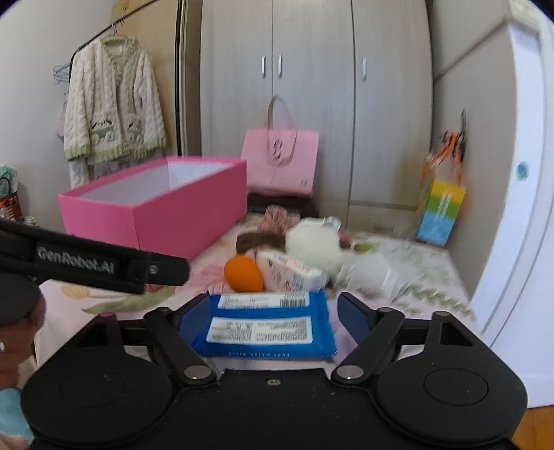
1. What's the length of the vector from the spot at pixel (x=308, y=76) to the spot at pixel (x=218, y=198) (inches)?
Around 33.2 inches
2. Compute the depth of the spot at pixel (x=467, y=126) in camera coordinates. [inches]
Around 22.1 inches
3. I want to know how far the spot at pixel (x=402, y=65) is from the spot at pixel (x=248, y=173). [inches]
Around 32.2 inches
4. Is the gap between the camera and the spot at pixel (x=308, y=76) smaller than 84 inches? Return a boolean.
True
5. What's the camera depth reading for the spot at pixel (x=250, y=270) (inches)?
Around 11.1 inches
